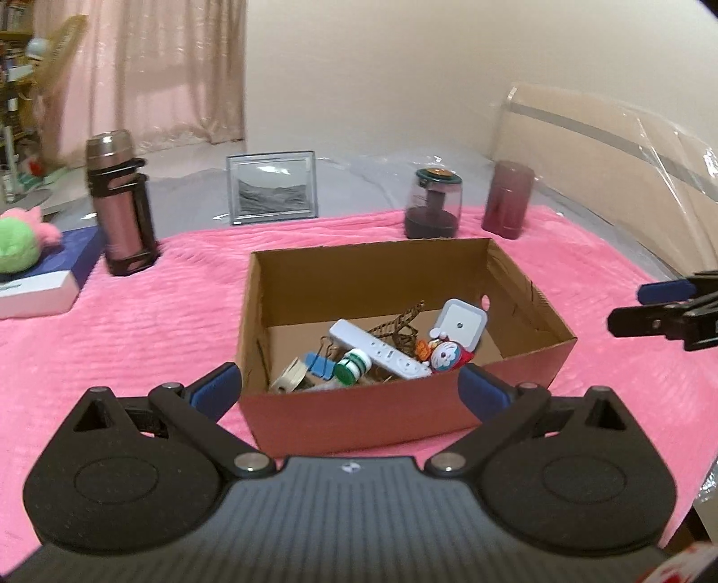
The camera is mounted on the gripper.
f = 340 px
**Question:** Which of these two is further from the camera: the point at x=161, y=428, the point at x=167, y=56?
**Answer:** point at x=167, y=56

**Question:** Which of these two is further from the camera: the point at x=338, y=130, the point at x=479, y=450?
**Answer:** point at x=338, y=130

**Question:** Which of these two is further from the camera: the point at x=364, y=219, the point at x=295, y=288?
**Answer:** point at x=364, y=219

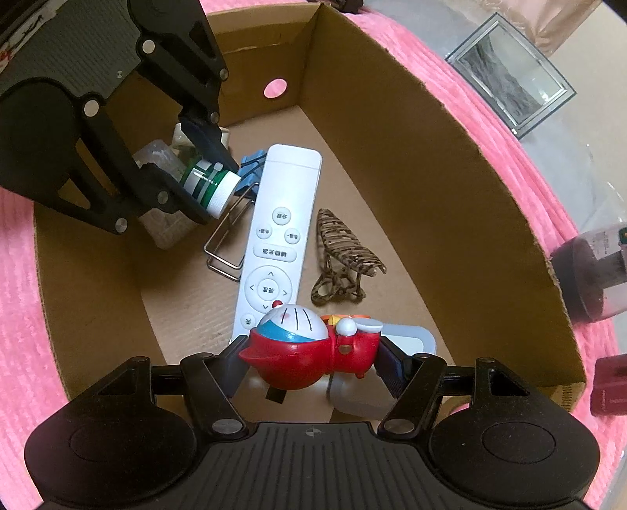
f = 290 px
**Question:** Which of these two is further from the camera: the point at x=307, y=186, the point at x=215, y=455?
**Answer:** point at x=307, y=186

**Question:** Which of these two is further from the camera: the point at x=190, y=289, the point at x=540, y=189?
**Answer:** point at x=540, y=189

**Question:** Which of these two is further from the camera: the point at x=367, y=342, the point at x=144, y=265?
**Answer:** point at x=144, y=265

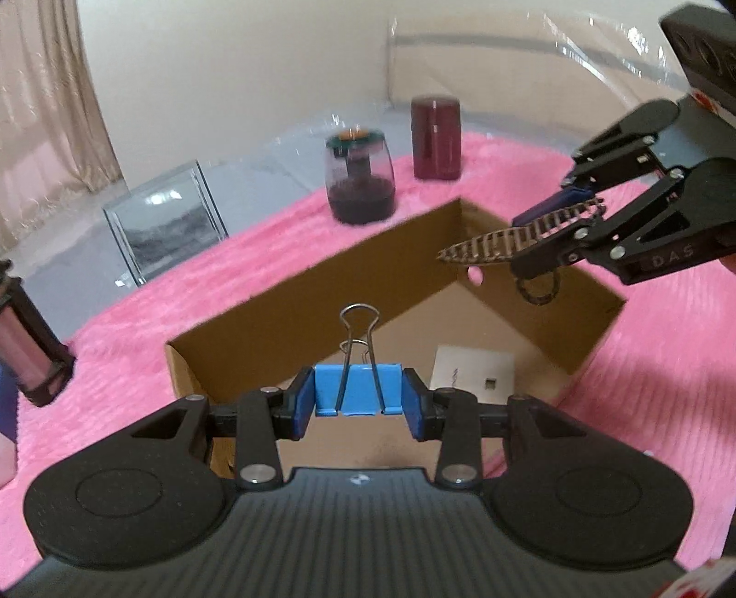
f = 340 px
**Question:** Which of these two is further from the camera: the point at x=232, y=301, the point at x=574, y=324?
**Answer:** point at x=232, y=301

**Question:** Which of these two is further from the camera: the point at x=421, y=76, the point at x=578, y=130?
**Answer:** point at x=421, y=76

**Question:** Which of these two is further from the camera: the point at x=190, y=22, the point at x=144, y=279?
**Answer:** point at x=190, y=22

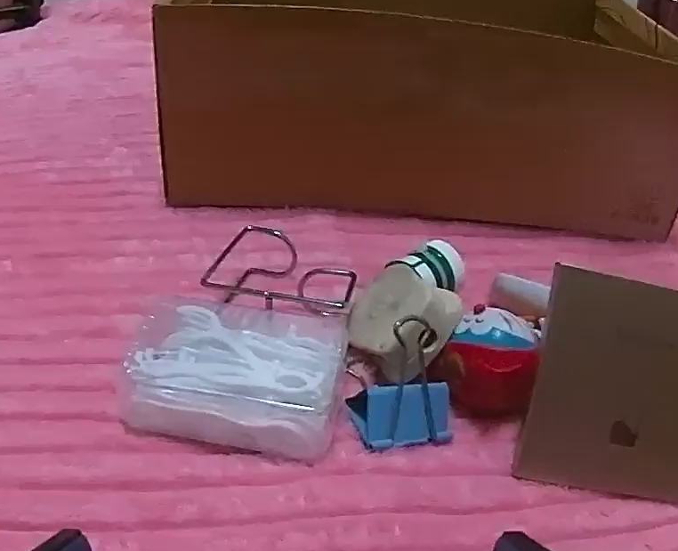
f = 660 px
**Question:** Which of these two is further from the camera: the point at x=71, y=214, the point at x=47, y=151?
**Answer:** point at x=47, y=151

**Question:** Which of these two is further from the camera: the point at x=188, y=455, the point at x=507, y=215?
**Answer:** point at x=507, y=215

